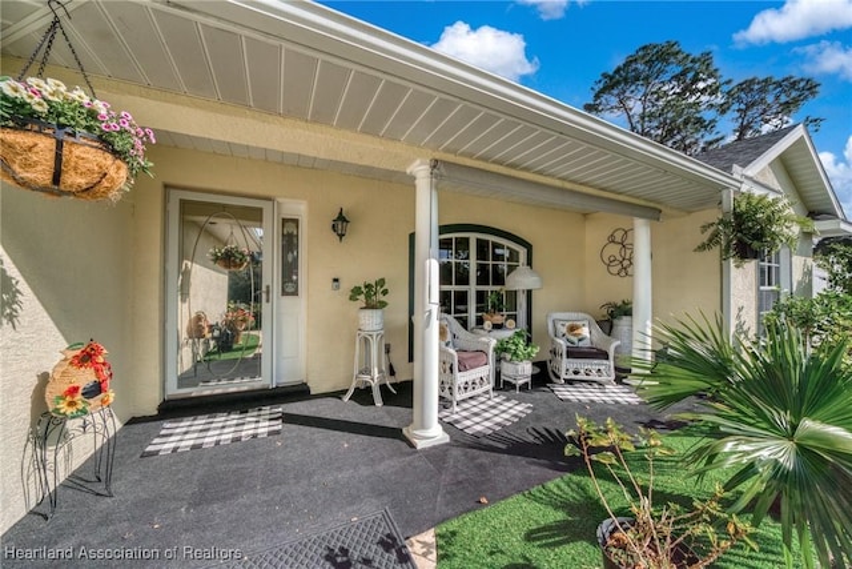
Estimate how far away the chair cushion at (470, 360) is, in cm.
373.3
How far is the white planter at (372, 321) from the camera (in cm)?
367.8
